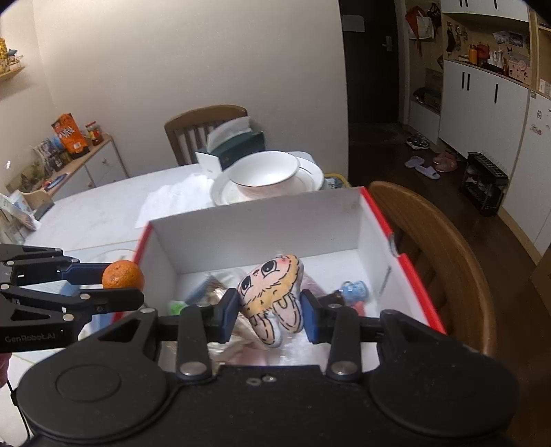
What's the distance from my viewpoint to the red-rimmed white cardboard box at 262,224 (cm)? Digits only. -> 32.6
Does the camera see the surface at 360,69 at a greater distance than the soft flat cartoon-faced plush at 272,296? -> Yep.
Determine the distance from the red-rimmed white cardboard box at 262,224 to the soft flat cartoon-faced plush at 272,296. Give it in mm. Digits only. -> 199
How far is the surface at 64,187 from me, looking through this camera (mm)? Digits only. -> 827
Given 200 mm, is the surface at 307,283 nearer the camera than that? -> Nope.
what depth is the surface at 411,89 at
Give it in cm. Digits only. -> 221.2
